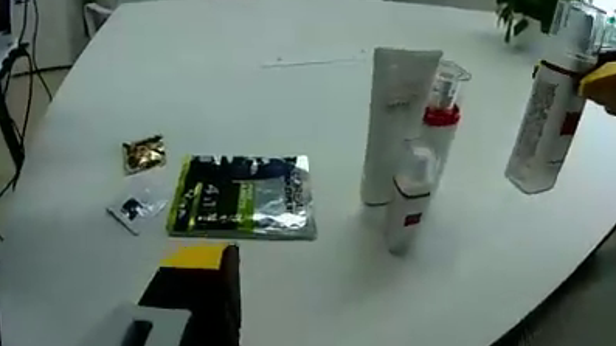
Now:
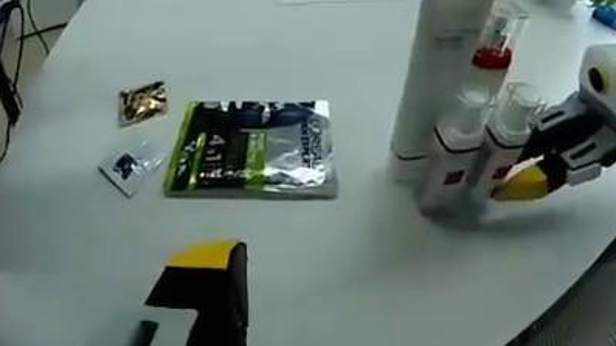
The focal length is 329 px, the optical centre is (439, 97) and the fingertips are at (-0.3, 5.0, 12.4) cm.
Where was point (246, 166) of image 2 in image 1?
[238, 211]
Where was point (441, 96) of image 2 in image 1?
[396, 152]
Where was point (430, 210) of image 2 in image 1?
[396, 248]
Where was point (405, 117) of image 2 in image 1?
[370, 170]
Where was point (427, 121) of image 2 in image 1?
[387, 173]
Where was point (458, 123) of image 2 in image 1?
[411, 173]
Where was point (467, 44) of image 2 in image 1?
[416, 107]
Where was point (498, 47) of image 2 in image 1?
[446, 106]
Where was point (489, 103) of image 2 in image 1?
[439, 154]
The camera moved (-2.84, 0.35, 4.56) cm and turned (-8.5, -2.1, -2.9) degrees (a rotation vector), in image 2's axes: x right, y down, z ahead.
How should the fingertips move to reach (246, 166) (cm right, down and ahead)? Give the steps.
Match in image 1: (238, 211)
Lens distortion: too large to triangulate
Depth by eye ≈ 24.8 cm
Right of the camera ≈ -16.9 cm
Down from the camera ≈ 6.0 cm
From the fingertips = (right, down, depth) - fingertips = (-16.9, 6.0, 24.8) - (-0.3, 5.0, 12.4) = (-16.6, 1.0, 12.4) cm
Would closing now pinch that exact spot? no
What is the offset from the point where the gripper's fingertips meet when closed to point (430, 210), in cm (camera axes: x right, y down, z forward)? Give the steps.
Match in image 1: (396, 248)
Lens distortion: too large to triangulate
Depth by eye ≈ 27.6 cm
Right of the camera ≈ -0.8 cm
Down from the camera ≈ 9.8 cm
From the fingertips = (right, down, depth) - fingertips = (-0.8, 9.8, 27.6) - (-0.3, 5.0, 12.4) = (-0.5, 4.8, 15.2) cm
Would closing now pinch that exact spot? no
